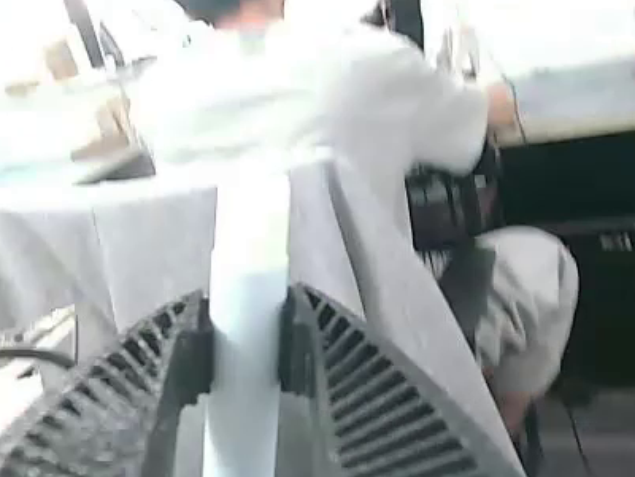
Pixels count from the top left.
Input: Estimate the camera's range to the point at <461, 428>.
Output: Approximately 9.6 centimeters.
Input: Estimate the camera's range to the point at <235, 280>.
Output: Approximately 12.5 centimeters.
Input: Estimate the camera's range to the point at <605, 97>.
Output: Approximately 145.0 centimeters.
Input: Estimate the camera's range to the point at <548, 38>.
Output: Approximately 170.4 centimeters.
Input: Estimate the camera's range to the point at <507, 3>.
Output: Approximately 171.1 centimeters.
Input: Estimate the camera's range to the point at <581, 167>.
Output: Approximately 160.1 centimeters.
